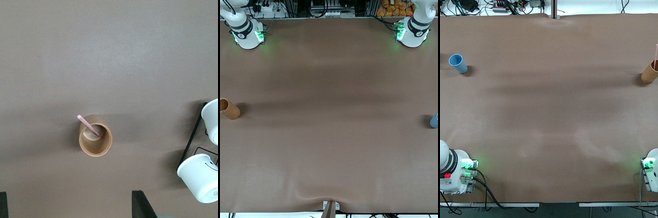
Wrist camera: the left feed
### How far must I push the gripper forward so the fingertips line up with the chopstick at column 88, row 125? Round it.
34 centimeters along the approach axis.

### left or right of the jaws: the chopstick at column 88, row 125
For the chopstick at column 88, row 125, it's right.

